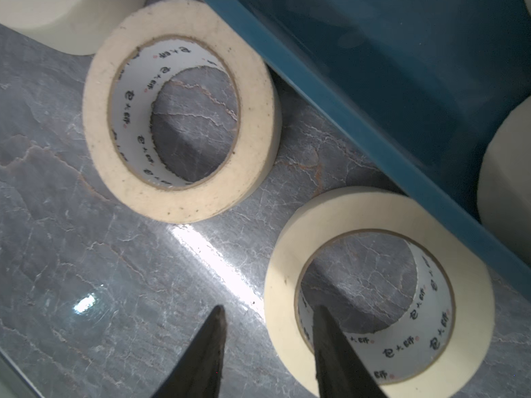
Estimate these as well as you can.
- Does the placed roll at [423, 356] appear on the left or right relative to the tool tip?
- Right
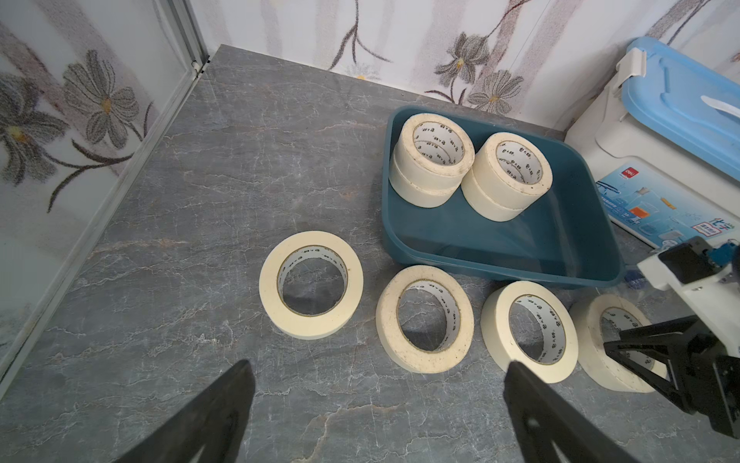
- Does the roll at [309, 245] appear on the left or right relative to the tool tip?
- Left
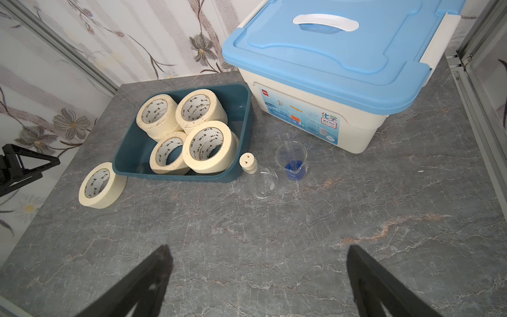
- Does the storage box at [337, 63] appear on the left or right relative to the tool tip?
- Right
